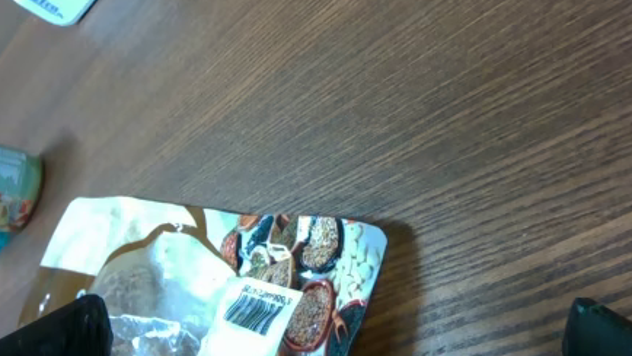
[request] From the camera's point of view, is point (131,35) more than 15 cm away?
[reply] Yes
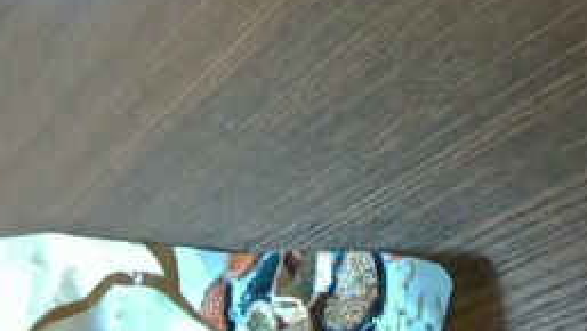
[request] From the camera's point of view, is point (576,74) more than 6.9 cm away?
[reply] Yes
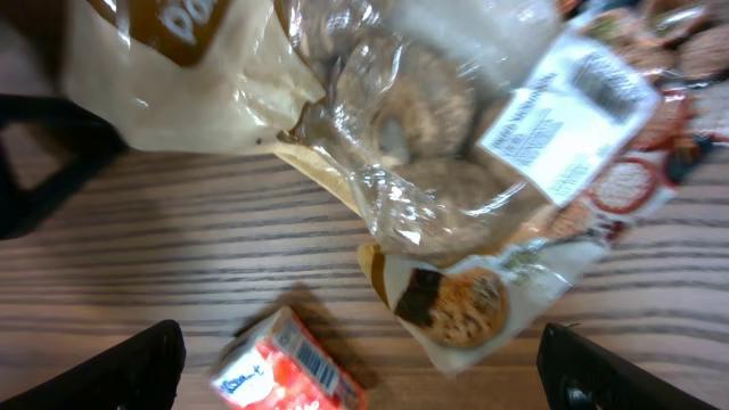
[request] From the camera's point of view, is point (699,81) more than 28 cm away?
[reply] No
